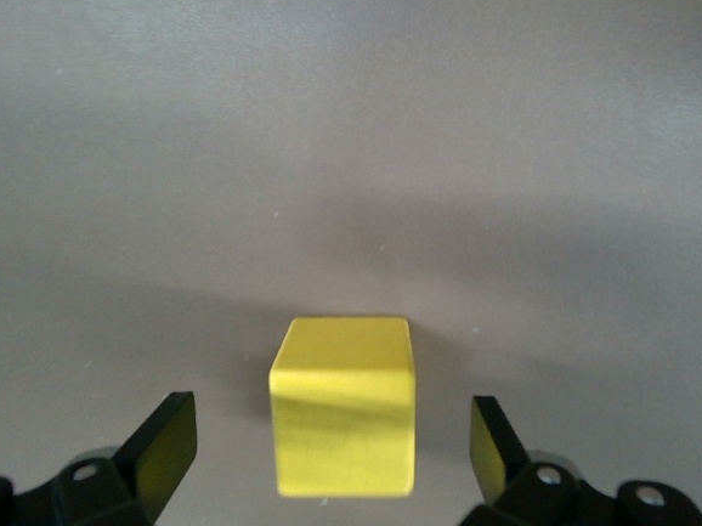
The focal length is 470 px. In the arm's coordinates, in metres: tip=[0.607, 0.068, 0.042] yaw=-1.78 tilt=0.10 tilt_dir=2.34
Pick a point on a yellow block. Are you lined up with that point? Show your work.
Yellow block: at (343, 403)
Where the gripper would land: (337, 407)
Offset right in the picture ≈ 0.002 m
Offset up in the picture ≈ 0.005 m
Picture right, in the arm's axes = (cos(yaw), sin(yaw)) = (cos(-1.78), sin(-1.78)) = (-0.208, -0.978)
Picture up, in the arm's axes = (-sin(yaw), cos(yaw)) = (0.978, -0.208)
Move = offset right × picture right + offset up × picture up = 0.002 × (-0.208, -0.978) + 0.005 × (0.978, -0.208) = (0.004, -0.003) m
Target = tip + move = (0.607, 0.068) + (0.004, -0.003) = (0.611, 0.065) m
Length of the move = √(0.004² + (-0.003)²) = 0.005 m
Lined up (within 0.02 m)? 0.005 < 0.02, so yes
